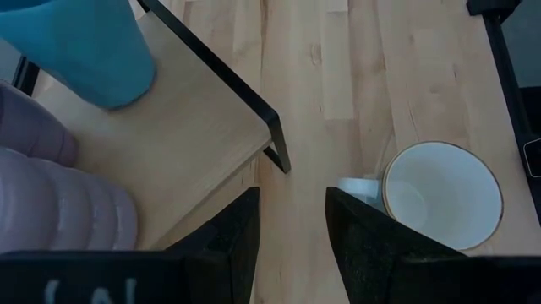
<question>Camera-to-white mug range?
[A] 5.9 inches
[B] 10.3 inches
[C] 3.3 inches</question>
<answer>B</answer>
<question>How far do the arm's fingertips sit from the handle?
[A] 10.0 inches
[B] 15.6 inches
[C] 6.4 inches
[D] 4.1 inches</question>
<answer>C</answer>
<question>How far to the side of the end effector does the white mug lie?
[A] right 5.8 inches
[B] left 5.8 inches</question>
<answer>A</answer>
